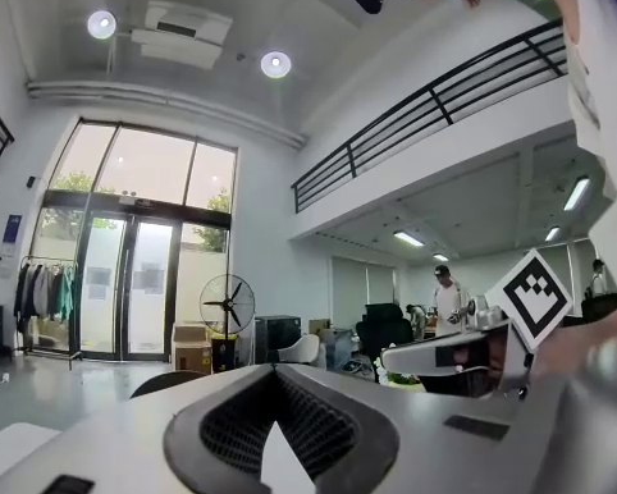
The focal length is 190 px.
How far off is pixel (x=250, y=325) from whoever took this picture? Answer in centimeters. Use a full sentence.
Seen from the camera, pixel (x=250, y=325) lies at a depth of 277cm.
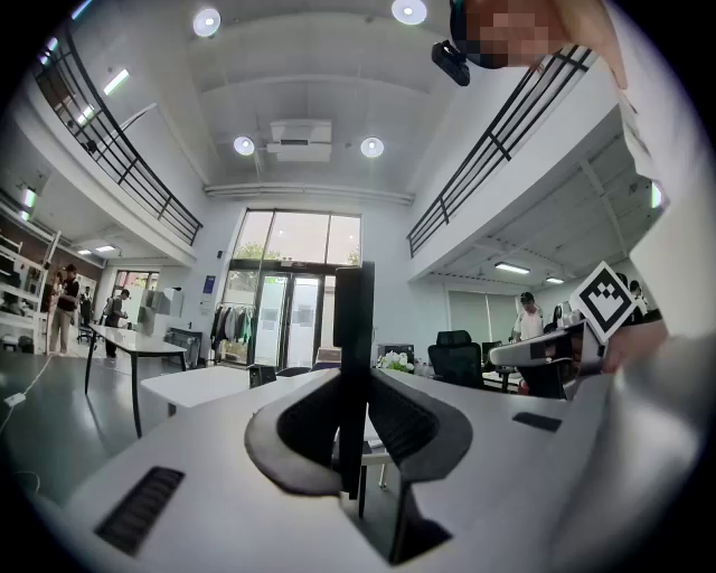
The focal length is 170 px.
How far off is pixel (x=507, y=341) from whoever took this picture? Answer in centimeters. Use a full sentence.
Seen from the camera, pixel (x=507, y=341) lies at a depth of 398cm.
